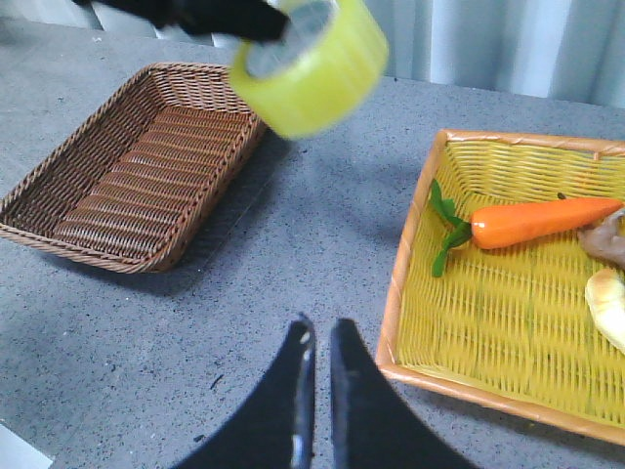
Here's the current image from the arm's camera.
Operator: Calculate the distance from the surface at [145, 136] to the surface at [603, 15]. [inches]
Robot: roughly 24 in
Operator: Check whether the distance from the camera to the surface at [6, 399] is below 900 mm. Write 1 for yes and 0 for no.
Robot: 1
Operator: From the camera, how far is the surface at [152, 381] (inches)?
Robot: roughly 18 in
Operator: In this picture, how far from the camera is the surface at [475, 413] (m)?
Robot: roughly 0.38 m
